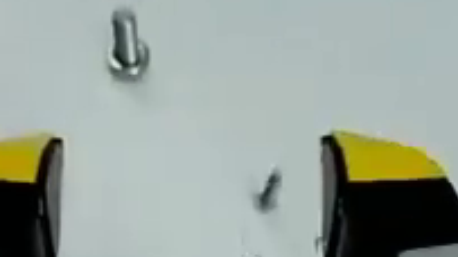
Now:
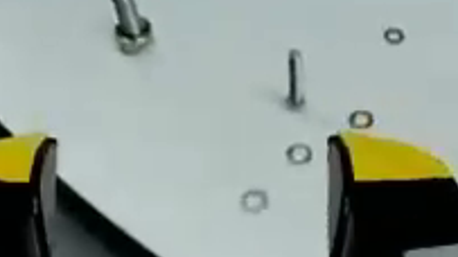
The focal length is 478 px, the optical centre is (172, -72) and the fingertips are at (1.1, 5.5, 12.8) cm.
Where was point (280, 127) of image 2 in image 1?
[245, 224]
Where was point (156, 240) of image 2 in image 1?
out of view
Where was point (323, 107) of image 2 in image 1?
[290, 221]
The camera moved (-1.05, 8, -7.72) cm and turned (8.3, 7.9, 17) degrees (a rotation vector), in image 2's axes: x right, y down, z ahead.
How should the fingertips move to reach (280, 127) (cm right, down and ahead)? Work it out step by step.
Match in image 1: (245, 224)
Lens distortion: too large to triangulate
Depth ~ 34.4 cm
Right of the camera ~ 8.5 cm
Down from the camera ~ 15.6 cm
From the fingertips = (right, down, depth) - fingertips = (8.5, 15.6, 34.4) - (1.1, 5.5, 12.8) = (7.4, 10.1, 21.6) cm
Between the fingers? no
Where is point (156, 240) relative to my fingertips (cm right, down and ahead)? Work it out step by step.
Match in image 1: out of view, so can't triangulate
Depth ~ 27.6 cm
Right of the camera ~ -1.1 cm
Down from the camera ~ 21.3 cm
From the fingertips = (right, down, depth) - fingertips = (-1.1, 21.3, 27.6) - (1.1, 5.5, 12.8) = (-2.2, 15.8, 14.8) cm
Between the fingers? no
